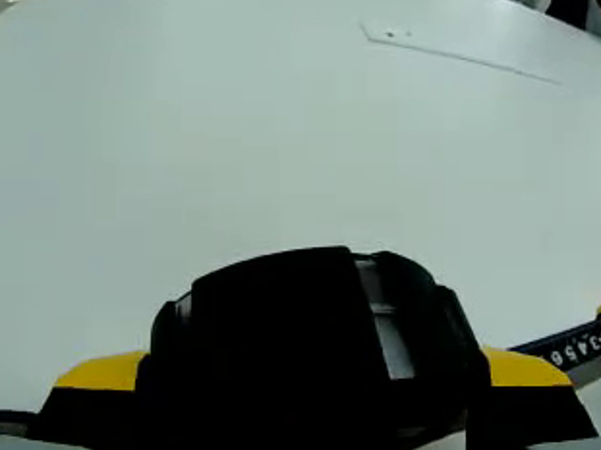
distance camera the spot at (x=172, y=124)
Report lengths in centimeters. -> 25.9 centimeters.
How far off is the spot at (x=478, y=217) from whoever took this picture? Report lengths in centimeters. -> 24.6 centimeters.
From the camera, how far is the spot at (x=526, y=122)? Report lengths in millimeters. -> 363 millimeters.
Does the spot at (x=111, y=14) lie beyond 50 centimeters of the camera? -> Nope.
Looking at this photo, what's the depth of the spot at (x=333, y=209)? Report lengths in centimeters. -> 23.0 centimeters.
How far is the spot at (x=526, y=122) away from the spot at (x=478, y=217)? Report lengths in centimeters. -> 19.1 centimeters.
